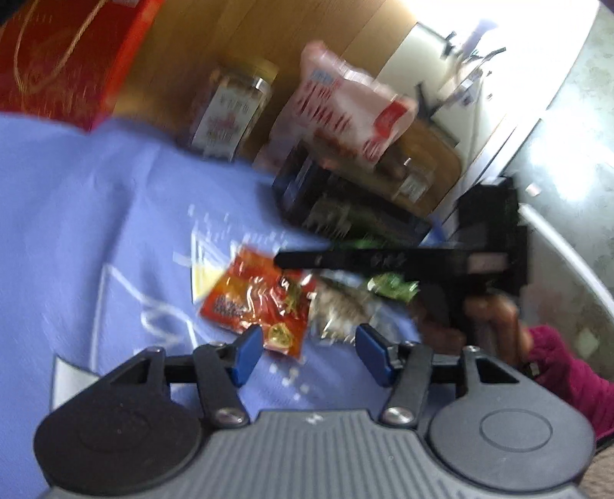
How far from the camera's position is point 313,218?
325mm

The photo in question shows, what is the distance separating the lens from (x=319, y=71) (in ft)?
1.202

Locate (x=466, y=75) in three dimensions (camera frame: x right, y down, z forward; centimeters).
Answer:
(31.6, -39.4, 43.7)

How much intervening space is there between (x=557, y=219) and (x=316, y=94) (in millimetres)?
601

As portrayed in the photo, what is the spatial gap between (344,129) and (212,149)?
0.206m

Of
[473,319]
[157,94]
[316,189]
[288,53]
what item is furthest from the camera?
[288,53]

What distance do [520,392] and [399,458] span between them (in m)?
0.042

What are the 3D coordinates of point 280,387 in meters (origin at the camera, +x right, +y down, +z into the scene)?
(-0.020, 0.072, 0.155)

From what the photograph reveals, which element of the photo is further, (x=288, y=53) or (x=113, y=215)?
(x=288, y=53)

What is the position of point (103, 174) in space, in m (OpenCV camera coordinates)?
(-0.188, -0.080, 0.195)

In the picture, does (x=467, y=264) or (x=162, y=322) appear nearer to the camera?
(x=162, y=322)

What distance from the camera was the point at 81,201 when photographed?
0.159m

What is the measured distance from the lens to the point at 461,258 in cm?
16.4

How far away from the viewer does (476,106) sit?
551 millimetres

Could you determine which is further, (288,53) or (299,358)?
(288,53)

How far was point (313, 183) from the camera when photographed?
29.9 cm

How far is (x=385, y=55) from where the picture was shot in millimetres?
412

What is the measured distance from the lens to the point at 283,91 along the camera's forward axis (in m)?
0.408

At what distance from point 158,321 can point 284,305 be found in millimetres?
93

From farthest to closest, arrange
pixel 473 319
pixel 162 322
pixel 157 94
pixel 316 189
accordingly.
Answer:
pixel 157 94 → pixel 316 189 → pixel 473 319 → pixel 162 322

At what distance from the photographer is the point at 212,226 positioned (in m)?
0.234

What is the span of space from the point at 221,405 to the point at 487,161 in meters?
0.823

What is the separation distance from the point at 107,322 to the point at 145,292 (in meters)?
0.032
